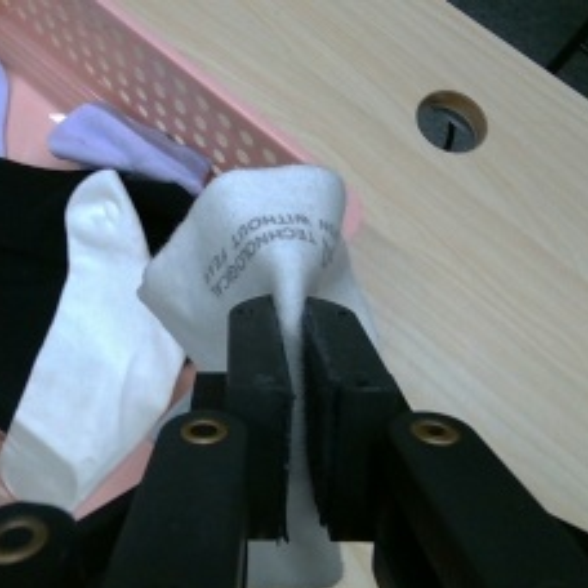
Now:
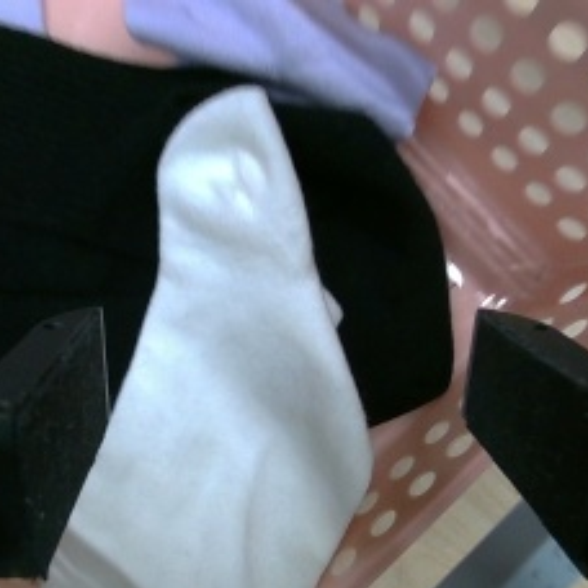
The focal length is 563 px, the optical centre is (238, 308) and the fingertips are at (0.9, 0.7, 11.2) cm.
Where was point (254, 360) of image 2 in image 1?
[122, 313]
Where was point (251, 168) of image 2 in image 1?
[112, 208]
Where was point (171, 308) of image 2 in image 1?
[75, 288]
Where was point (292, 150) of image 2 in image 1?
[132, 198]
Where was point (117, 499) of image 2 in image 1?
[45, 399]
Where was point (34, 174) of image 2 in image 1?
out of view
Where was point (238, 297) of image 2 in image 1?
[112, 278]
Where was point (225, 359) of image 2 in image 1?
[106, 314]
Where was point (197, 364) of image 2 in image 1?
[90, 319]
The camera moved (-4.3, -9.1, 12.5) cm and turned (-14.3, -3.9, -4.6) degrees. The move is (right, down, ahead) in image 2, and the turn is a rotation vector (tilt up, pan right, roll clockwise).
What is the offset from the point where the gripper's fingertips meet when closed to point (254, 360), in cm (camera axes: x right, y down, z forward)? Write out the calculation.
Same point in image 1: (122, 313)
Lens distortion: small
Corrected for the turn = (122, 313) rotated by (14.3, 3.9, 4.6) degrees = (164, 163)
Parallax in y = 163 - 360 = -197 px
Pixels from centre = 163 - 308 = -145 px
Depth = (focal length × move down - pixels from centre × move ahead) / parallax = (563 × (-9.1) - (-145) × 12.5) / (-197) = (-5123.3 - (-1812.5)) / (-197) = -3310.8 / (-197) = 16.8 cm
Right of the camera = (x - centre x) × depth / focal length = (254 - 238) × 16.8 / 563 = 0.5 cm
Down from the camera = (y - centre y) × depth / focal length = (360 - 308) × 16.8 / 563 = 1.6 cm
Offset = (right, down, depth) - fingertips = (0.5, 1.6, 16.8) - (0.9, 0.7, 11.2) = (-0.4, 0.9, 5.6) cm
If I closed now, would that point be between the fingertips? no
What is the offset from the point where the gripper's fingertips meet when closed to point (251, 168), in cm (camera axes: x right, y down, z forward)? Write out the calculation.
Same point in image 1: (112, 208)
Lens distortion: small
Corrected for the turn = (112, 208) rotated by (14.3, 3.9, 4.6) degrees = (158, 46)
Parallax in y = 46 - 168 = -122 px
Pixels from centre = 46 - 308 = -262 px
Depth = (focal length × move down - pixels from centre × move ahead) / parallax = (563 × (-9.1) - (-262) × 12.5) / (-122) = (-5123.3 - (-3275)) / (-122) = -1848.3 / (-122) = 15.2 cm
Right of the camera = (x - centre x) × depth / focal length = (251 - 238) × 15.2 / 563 = 0.4 cm
Down from the camera = (y - centre y) × depth / focal length = (168 - 308) × 15.2 / 563 = -3.8 cm
Offset = (right, down, depth) - fingertips = (0.4, -3.8, 15.2) - (0.9, 0.7, 11.2) = (-0.5, -4.5, 4.0) cm
If I closed now, would that point be between the fingertips? no
